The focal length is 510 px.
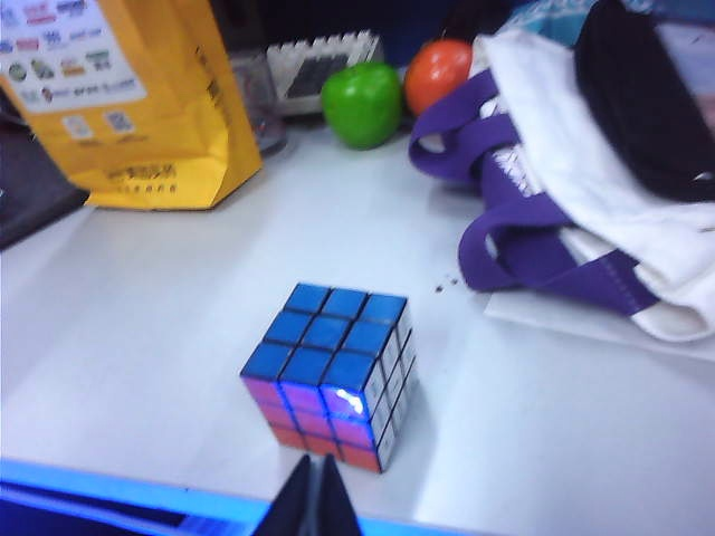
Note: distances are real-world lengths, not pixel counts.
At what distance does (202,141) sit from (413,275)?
223mm

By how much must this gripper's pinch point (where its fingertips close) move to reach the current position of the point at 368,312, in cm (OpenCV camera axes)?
(1.1, -1.7, 13.2)

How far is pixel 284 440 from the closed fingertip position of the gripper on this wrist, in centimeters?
15.9

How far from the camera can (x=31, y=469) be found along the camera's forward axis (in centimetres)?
26.7

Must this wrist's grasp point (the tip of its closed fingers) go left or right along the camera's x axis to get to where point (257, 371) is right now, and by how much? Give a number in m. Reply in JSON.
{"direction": "left", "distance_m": 0.036}

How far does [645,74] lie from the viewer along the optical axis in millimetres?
360

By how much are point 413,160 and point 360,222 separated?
64mm

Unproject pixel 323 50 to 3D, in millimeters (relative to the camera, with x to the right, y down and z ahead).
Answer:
(-48, -255, 604)

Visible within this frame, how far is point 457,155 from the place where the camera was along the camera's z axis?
36.5 centimetres

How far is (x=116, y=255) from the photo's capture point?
1.408 feet

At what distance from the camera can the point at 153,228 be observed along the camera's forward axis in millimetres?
455

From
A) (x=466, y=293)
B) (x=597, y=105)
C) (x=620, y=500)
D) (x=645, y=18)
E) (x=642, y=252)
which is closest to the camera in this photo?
(x=620, y=500)

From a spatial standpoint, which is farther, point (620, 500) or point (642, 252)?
point (642, 252)

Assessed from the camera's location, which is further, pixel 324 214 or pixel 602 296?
pixel 324 214

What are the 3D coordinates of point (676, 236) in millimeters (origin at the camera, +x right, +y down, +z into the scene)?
(157, -15, 257)

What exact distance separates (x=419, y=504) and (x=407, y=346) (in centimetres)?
6.7

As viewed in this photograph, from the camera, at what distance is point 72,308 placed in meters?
0.38

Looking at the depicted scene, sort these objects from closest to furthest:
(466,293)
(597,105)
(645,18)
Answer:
(466,293), (597,105), (645,18)

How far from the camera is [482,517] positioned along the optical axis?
20.7cm

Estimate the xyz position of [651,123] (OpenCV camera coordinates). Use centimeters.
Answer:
(18.3, -9.1, 32.5)

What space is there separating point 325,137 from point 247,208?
0.14m

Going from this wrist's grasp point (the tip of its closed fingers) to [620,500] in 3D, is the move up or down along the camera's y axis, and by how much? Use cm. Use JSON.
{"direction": "down", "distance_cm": 5.6}

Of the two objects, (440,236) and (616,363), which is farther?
(440,236)

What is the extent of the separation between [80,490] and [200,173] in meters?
0.28

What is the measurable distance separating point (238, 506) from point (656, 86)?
0.36 metres

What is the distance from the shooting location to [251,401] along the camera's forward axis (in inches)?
10.89

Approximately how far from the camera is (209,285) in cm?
37.1
